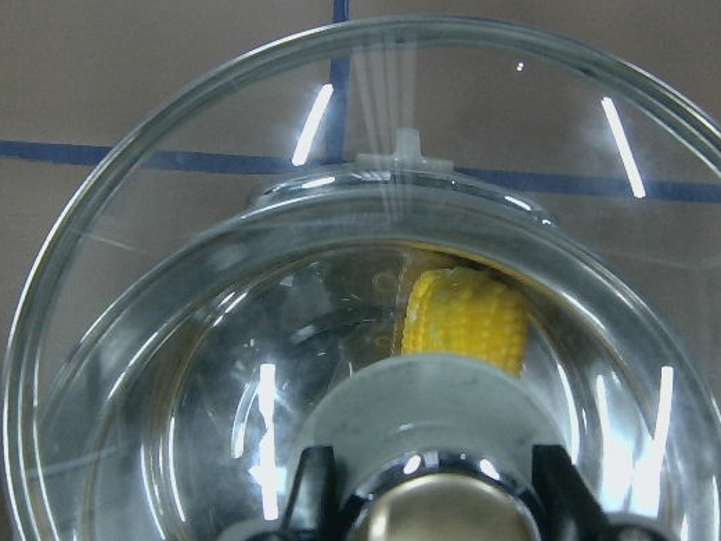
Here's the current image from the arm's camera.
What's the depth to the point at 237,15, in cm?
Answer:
32.6
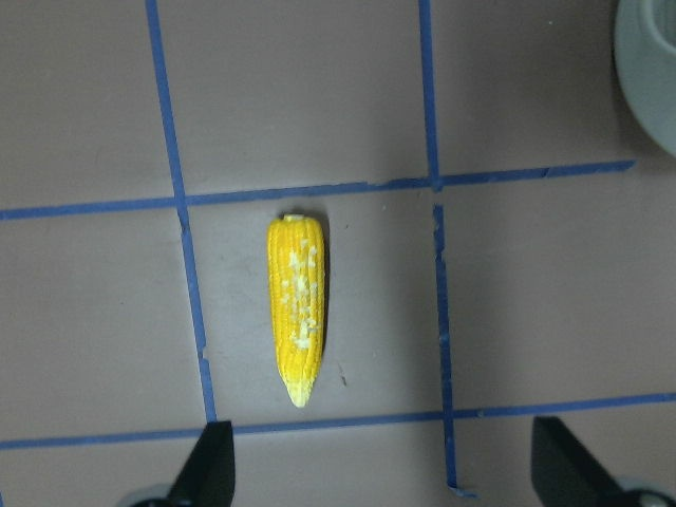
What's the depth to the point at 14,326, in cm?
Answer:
48.5
